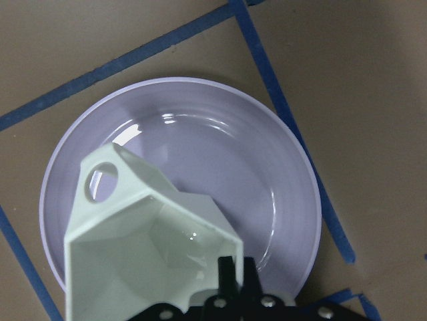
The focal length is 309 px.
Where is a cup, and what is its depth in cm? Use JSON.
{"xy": [147, 227], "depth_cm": 21.9}
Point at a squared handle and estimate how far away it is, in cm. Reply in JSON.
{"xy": [101, 181], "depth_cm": 22.9}
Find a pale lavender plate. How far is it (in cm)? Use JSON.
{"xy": [267, 168], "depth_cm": 22.8}
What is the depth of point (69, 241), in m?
0.140
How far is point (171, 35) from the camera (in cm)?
22.6
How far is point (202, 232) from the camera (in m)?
0.226
